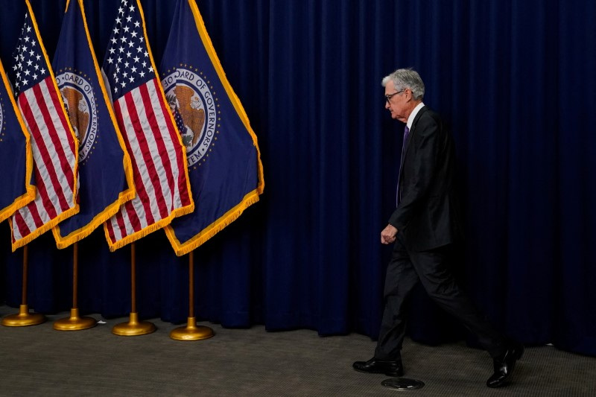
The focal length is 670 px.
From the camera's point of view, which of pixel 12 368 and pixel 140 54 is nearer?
pixel 12 368

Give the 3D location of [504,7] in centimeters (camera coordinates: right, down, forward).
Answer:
(110, -102, 358)

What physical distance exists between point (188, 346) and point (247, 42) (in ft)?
6.12

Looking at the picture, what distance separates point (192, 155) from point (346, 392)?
5.59ft

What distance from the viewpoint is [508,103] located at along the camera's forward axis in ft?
11.8

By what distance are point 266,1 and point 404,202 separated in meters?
1.83

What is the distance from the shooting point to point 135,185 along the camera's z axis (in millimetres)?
3980

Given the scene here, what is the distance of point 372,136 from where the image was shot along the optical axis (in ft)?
12.7

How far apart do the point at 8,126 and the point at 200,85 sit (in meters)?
1.33

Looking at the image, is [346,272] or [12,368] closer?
[12,368]

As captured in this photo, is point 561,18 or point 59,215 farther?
point 59,215

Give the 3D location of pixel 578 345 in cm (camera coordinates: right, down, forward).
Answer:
(145, 76, 347)

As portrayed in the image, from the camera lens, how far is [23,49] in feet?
14.0

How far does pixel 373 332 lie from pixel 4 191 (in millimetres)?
2475

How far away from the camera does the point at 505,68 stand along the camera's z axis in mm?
3602

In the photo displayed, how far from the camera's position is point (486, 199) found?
3.64 meters

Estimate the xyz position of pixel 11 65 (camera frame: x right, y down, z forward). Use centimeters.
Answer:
(-191, -89, 448)

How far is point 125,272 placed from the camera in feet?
14.7

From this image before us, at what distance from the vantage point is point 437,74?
3678 mm

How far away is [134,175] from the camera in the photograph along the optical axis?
398 centimetres

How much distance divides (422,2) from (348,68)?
1.80ft
